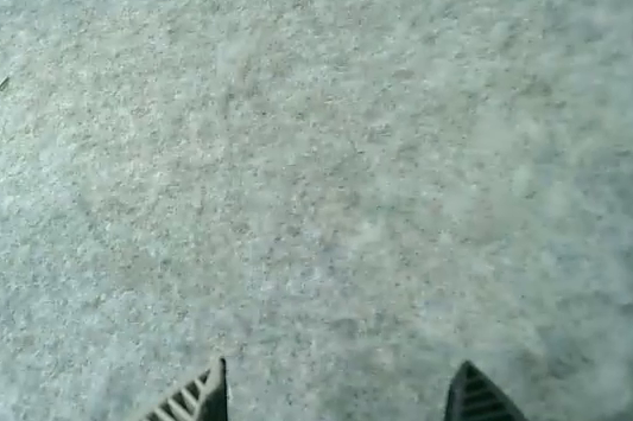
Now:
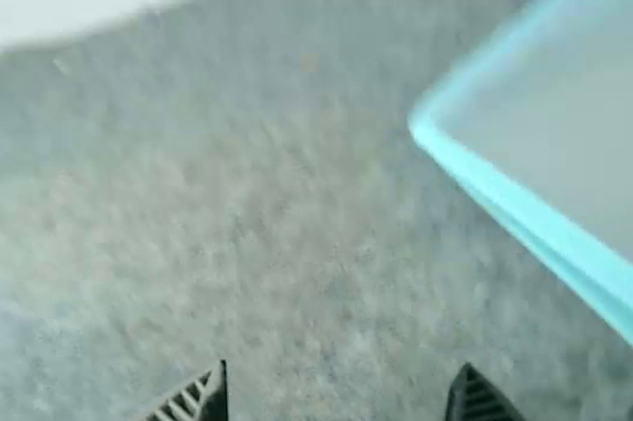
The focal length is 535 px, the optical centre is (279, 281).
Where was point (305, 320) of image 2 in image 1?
[304, 209]
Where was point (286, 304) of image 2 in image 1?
[282, 189]
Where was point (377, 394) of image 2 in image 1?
[385, 298]
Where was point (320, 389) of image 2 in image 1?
[317, 290]
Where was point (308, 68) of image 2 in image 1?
out of view
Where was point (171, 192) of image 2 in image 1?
[150, 52]
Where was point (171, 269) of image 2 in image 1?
[146, 144]
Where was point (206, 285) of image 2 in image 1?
[186, 163]
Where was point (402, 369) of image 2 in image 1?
[418, 270]
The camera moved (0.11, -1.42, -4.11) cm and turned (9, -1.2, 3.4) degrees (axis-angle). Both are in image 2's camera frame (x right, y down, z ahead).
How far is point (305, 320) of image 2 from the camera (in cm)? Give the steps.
Match in image 1: (304, 209)
Lens distortion: small
Without the rotation = (304, 209) rotated by (-9, 1.2, -3.4) degrees = (313, 292)
Disparity in y = 292 - 320 = -28 px
Pixels from centre = 292 - 281 = 11 px
Depth = (focal length * move down - pixels from centre * move ahead) / disparity = (535 * (-1.42) - 11 * (-4.11)) / (-28) = (-759.7 - (-45.21)) / (-28) = -714.49 / (-28) = 25.5 cm
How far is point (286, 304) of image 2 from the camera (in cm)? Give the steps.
Match in image 1: (282, 189)
Lens distortion: small
Without the rotation = (282, 189) rotated by (-9, 1.2, -3.4) degrees = (290, 274)
Disparity in y = 274 - 304 = -30 px
Pixels from centre = 274 - 281 = -7 px
Depth = (focal length * move down - pixels from centre * move ahead) / disparity = (535 * (-1.42) - (-7) * (-4.11)) / (-30) = (-759.7 - 28.77) / (-30) = -788.47 / (-30) = 26.3 cm
